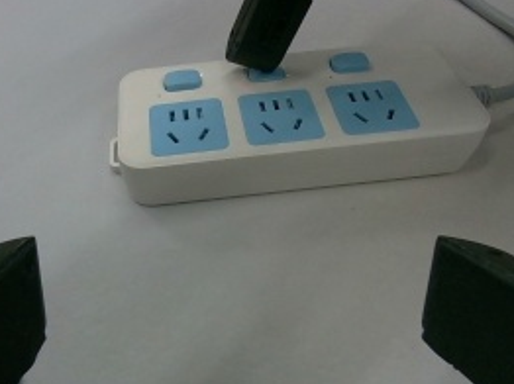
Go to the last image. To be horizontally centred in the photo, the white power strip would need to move left.
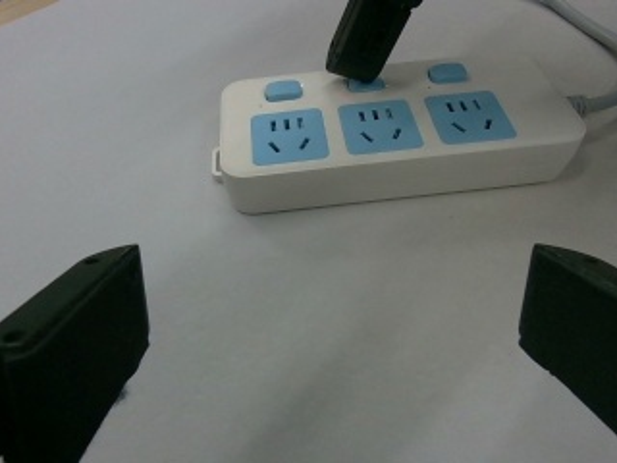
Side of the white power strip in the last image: right.
